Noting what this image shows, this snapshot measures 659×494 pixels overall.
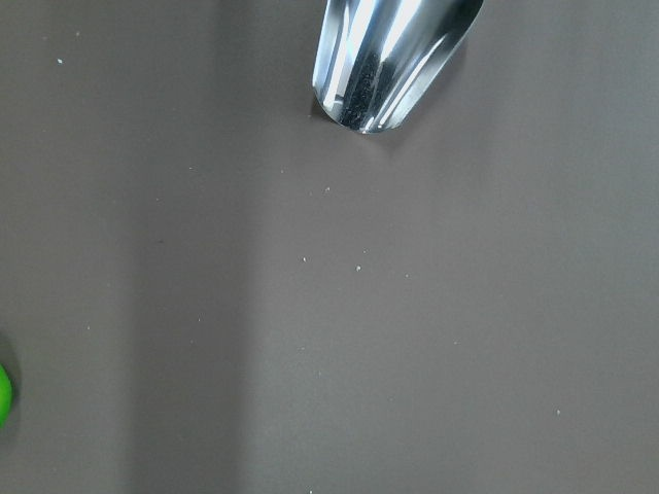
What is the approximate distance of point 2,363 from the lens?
0.36m

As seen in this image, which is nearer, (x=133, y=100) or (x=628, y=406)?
(x=133, y=100)

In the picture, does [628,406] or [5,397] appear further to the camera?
[628,406]

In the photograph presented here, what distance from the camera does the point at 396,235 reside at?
1.155 feet

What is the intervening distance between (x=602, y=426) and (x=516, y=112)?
0.815 feet

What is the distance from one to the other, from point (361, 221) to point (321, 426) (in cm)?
15.9

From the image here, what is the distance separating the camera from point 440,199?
35.0 cm

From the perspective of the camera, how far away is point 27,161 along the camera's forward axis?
1.131ft

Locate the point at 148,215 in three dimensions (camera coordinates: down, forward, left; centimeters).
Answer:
(-2.2, 34.9, 13.3)

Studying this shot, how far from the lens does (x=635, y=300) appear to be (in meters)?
0.36

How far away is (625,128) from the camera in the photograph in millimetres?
347

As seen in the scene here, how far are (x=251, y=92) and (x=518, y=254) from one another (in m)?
0.23

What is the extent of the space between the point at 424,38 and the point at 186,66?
0.549 feet

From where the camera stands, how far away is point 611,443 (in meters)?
0.37

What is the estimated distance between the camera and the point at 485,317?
0.36 metres

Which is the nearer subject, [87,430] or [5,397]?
[5,397]

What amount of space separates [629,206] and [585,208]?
0.03m

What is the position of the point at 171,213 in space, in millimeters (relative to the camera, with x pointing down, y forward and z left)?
(-23, 349, 117)

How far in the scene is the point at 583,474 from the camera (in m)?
0.37

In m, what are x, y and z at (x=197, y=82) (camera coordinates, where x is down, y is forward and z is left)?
(-0.117, 0.342, 0.096)

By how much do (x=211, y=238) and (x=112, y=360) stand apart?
0.12m
